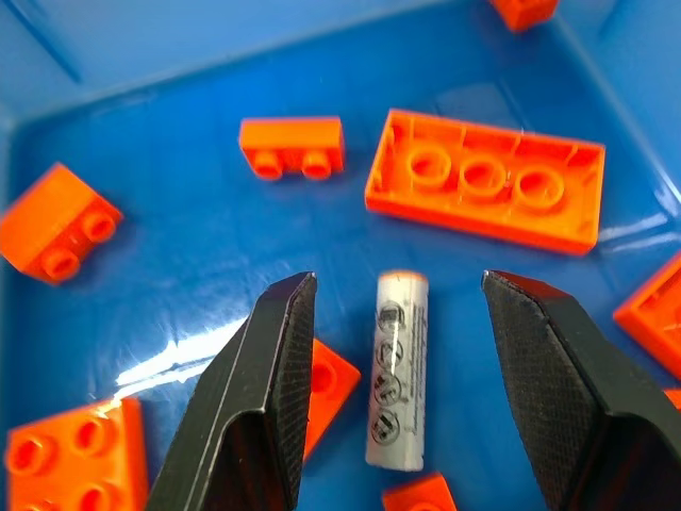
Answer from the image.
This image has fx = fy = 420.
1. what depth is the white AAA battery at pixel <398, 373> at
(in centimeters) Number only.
11.0
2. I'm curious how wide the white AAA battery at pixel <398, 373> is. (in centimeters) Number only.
1.4
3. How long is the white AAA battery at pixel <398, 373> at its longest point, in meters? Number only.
0.051
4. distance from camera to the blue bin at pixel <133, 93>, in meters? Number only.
0.164
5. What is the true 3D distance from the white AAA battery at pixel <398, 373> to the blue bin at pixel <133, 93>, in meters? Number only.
0.146
